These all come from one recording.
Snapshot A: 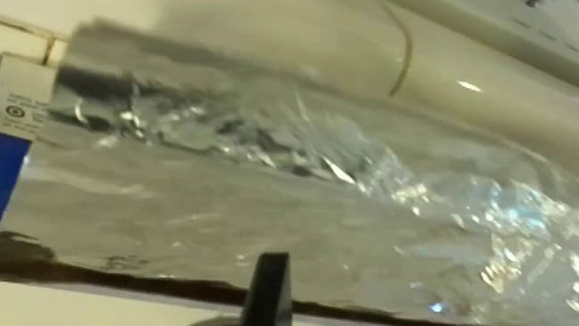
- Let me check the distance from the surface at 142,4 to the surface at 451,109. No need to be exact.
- 140 millimeters
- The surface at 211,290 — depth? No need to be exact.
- 327 millimeters
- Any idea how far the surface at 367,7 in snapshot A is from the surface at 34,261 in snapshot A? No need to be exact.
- 180 millimeters
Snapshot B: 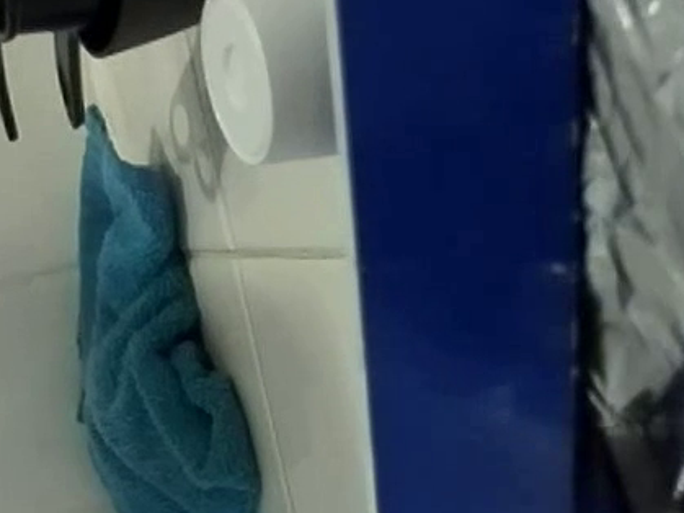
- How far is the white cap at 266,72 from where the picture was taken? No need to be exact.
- 248 millimeters
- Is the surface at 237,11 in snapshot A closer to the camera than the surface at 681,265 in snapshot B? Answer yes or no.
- no
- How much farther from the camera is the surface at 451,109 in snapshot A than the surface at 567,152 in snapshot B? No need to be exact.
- 133 millimeters
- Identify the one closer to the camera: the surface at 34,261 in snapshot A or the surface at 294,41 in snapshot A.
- the surface at 294,41 in snapshot A
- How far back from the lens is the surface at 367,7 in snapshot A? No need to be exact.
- 261 millimeters
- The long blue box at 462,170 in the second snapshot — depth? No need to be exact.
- 159 millimeters
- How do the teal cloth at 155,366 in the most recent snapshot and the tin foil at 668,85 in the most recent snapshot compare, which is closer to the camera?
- the tin foil
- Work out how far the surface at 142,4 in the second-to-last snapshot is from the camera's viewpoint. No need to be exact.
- 234 millimeters
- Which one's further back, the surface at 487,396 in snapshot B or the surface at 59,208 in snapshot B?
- the surface at 59,208 in snapshot B
